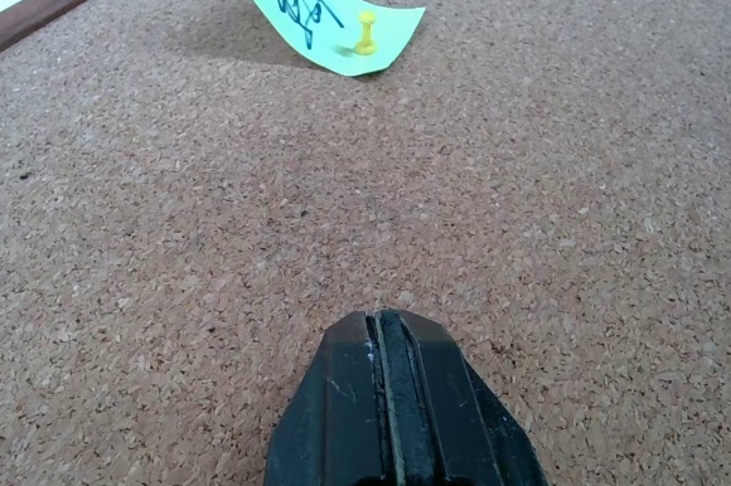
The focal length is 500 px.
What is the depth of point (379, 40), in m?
0.179
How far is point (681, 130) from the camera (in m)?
0.153
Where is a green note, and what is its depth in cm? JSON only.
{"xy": [315, 18], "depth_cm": 18.3}
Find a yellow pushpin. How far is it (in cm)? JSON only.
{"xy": [366, 48], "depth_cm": 17.5}
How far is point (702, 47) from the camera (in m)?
0.183
